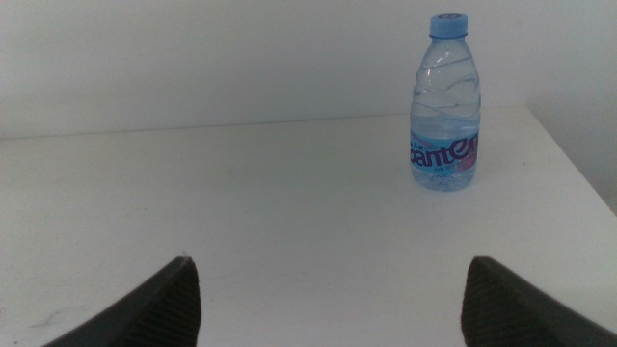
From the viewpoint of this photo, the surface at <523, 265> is 13.6 inches away.
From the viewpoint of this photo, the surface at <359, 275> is 14.0 inches away.
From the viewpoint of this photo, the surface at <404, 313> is 12.5 inches away.
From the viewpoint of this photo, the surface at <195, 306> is 4.5 inches away.
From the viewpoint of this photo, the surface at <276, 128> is 24.3 inches away.
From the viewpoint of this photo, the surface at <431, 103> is 15.9 inches away.
